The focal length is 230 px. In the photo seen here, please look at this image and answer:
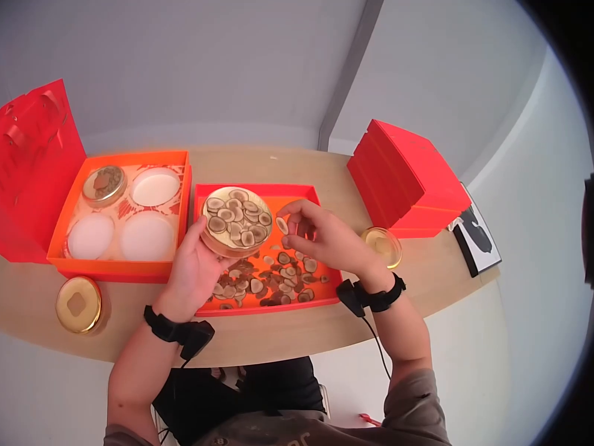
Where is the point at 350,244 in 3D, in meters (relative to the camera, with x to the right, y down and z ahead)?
(0.073, 0.028, 0.304)

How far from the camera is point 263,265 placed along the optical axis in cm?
46.0

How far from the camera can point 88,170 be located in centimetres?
36.4

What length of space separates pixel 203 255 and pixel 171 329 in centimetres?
12.4

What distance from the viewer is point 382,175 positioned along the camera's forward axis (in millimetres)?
587

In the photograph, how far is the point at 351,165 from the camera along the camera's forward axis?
72.6 centimetres

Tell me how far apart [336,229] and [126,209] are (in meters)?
0.410

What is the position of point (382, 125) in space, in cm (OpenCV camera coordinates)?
(26.1, -28.1, 59.3)

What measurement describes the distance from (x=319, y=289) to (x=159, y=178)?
0.435 metres

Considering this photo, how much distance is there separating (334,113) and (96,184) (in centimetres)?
118.2

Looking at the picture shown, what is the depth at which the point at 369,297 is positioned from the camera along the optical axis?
32.0 centimetres

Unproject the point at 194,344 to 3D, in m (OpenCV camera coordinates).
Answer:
(-0.142, 0.179, 0.274)

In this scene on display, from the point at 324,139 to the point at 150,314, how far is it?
1.283m

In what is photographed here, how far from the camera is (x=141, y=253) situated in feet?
1.165

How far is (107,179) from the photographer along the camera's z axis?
1.223 feet

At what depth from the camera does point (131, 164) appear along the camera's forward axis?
1.420 feet

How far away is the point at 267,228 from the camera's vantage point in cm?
36.5
